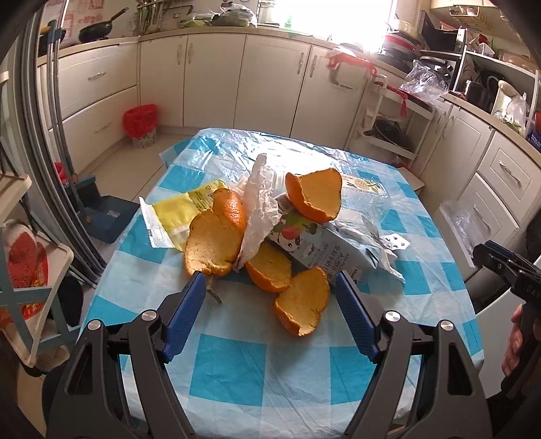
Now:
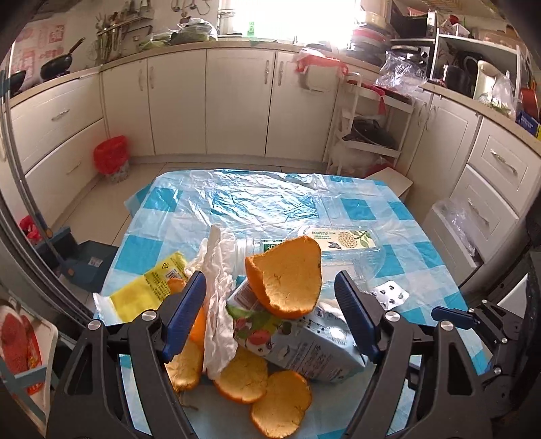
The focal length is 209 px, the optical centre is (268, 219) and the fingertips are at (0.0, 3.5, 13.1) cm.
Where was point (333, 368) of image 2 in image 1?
[349, 268]
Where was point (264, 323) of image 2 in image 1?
[295, 222]
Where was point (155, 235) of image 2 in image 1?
[199, 168]
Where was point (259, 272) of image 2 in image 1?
[298, 179]
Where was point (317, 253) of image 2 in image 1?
[339, 182]
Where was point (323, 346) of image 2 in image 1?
[341, 247]
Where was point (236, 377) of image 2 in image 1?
[265, 266]
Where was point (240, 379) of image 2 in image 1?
[268, 270]
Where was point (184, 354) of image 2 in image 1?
[221, 244]
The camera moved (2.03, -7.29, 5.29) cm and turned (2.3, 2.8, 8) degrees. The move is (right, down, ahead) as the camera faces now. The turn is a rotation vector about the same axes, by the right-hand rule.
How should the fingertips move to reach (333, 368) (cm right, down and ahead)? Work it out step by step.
Match in image 1: (349, 268)
Lens distortion: too large to triangulate
Depth by eye: about 12.4 cm
Right of the camera: about 5.0 cm
Down from the camera: about 11.4 cm
Offset = (right, down, depth) - fingertips = (5.0, 11.4, 12.4) - (0.0, 3.5, 13.1) = (5.0, 7.9, -0.7) cm
Between the fingers? no
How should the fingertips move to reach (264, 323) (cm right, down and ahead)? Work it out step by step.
Match in image 1: (295, 222)
Lens distortion: too large to triangulate
Depth by eye: about 14.7 cm
Right of the camera: about -0.4 cm
Down from the camera: about 8.0 cm
Offset = (right, down, depth) - fingertips = (-0.4, 8.0, 14.7) - (0.0, 3.5, 13.1) = (-0.4, 4.5, 1.6) cm
Between the fingers? no
